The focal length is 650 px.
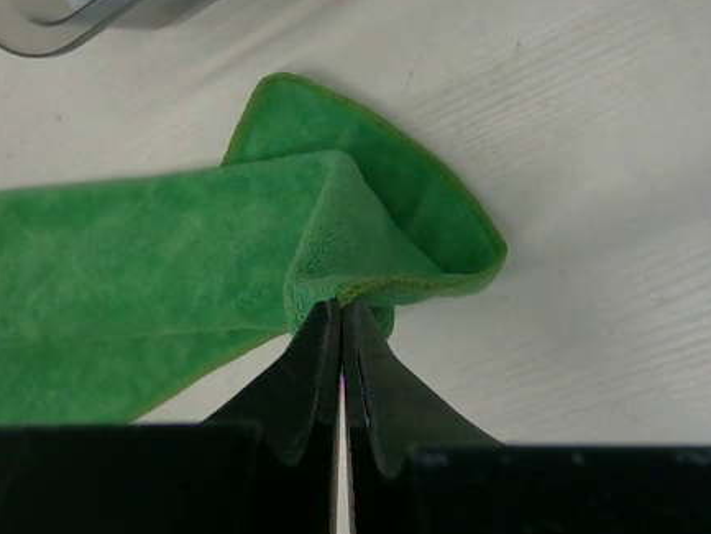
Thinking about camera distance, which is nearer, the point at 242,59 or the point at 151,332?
the point at 242,59

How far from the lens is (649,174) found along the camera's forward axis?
0.27 meters

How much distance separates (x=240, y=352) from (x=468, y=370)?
11.8 centimetres

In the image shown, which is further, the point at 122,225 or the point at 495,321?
the point at 122,225

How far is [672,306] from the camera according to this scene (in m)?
0.27

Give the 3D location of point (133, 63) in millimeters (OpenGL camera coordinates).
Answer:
(-118, 108, -337)

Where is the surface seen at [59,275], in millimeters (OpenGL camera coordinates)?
(-167, -5, -361)

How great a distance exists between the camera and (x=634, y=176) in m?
0.27

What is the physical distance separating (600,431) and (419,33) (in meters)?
0.20

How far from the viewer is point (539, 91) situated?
27.6 cm

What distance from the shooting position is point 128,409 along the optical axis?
369mm

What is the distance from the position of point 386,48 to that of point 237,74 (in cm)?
7.8

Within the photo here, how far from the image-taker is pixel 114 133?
0.35 metres

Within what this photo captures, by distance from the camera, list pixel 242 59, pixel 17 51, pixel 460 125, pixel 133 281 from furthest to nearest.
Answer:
pixel 133 281 > pixel 242 59 > pixel 460 125 > pixel 17 51

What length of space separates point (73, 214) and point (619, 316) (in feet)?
0.94

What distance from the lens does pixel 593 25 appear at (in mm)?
266

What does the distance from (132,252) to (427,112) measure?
17.3 cm

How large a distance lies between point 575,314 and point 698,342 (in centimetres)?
5.0

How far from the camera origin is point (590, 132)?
0.894 ft

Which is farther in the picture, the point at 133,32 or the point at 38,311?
the point at 38,311

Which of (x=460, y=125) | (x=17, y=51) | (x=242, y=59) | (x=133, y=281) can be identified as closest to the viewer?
(x=17, y=51)

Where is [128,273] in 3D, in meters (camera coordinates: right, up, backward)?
(-0.122, -0.004, -0.346)

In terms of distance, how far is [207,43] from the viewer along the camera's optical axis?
321 mm
